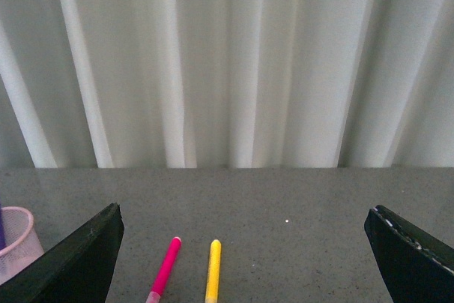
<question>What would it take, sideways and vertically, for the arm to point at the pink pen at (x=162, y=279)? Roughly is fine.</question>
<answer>8 cm to the left / 28 cm down</answer>
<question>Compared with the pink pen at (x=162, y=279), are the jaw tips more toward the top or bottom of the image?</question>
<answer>top</answer>
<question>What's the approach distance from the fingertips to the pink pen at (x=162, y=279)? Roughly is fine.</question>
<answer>about 18 cm</answer>
